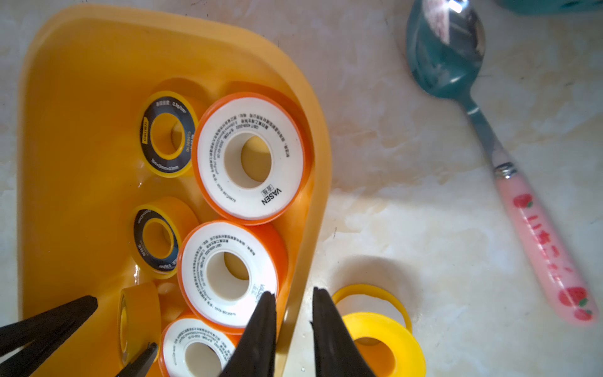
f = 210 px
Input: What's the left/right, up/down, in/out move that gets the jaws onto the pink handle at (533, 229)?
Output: Go 4.8 inches to the right, 0.7 inches up and 1.0 inches forward.
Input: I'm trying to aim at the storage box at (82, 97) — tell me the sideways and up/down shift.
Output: Shift it 5.1 inches to the left and 2.9 inches up.
